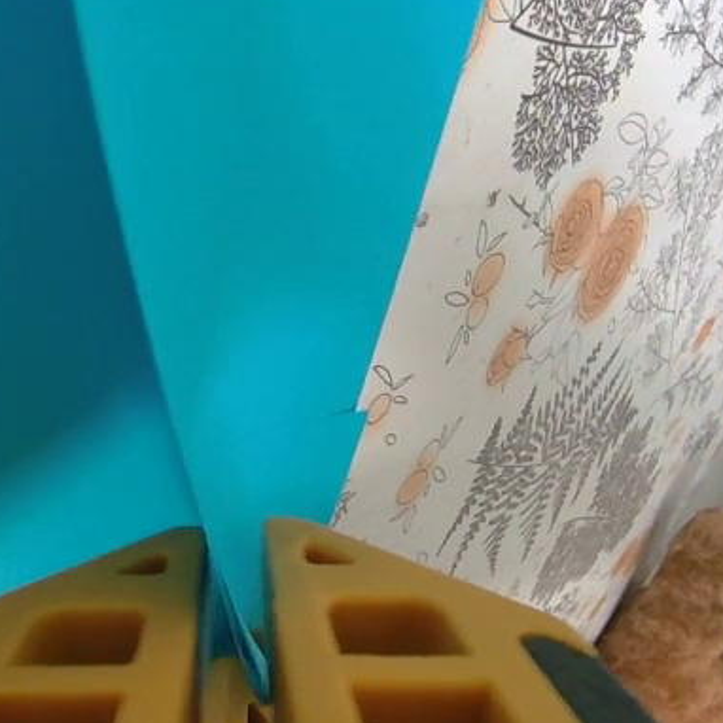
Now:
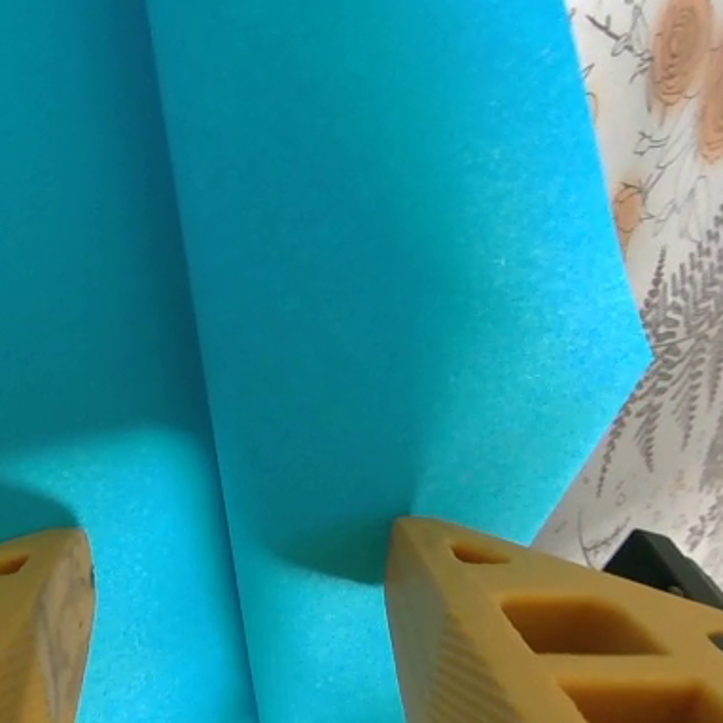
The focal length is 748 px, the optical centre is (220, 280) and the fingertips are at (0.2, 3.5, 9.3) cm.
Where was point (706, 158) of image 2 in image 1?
[582, 318]
